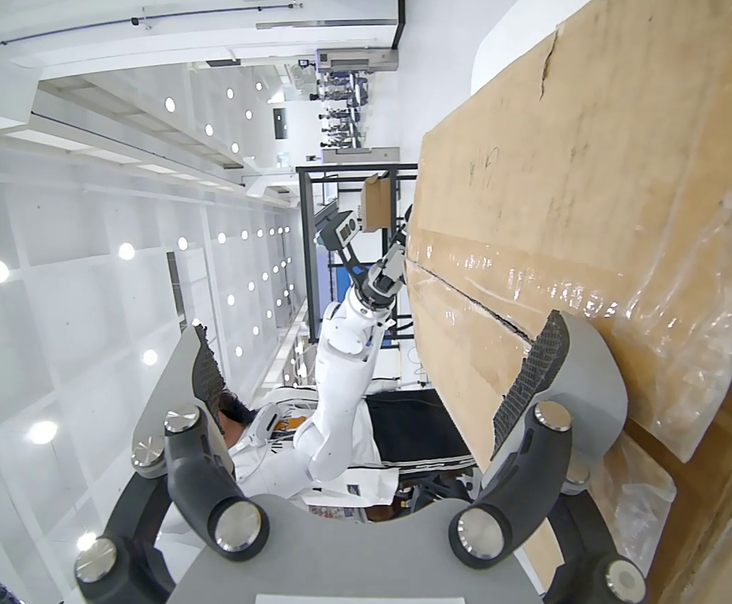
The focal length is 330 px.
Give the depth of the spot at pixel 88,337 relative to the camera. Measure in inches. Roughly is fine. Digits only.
131
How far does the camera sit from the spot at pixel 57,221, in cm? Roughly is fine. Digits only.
318
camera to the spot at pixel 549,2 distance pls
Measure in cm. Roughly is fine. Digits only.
35
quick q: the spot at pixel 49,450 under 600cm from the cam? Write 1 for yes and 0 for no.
1
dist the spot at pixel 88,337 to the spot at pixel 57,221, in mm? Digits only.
1201
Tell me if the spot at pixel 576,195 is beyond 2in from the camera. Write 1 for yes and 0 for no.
1
